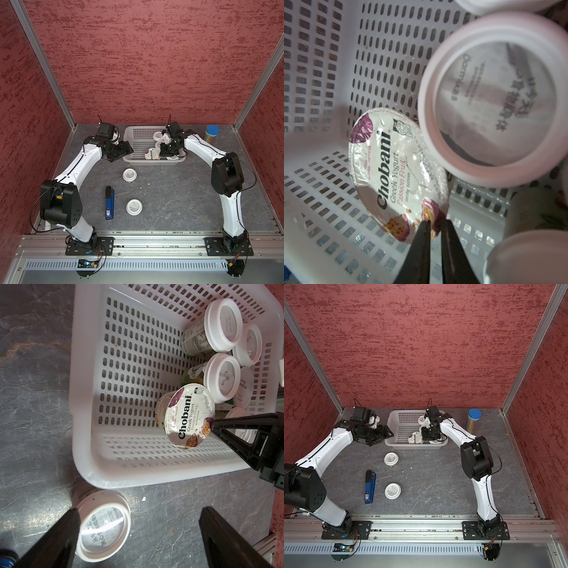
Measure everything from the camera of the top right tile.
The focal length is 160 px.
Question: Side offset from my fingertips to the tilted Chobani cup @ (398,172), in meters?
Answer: left 0.025 m

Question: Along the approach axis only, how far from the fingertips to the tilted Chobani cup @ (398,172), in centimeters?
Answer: 2.8 cm

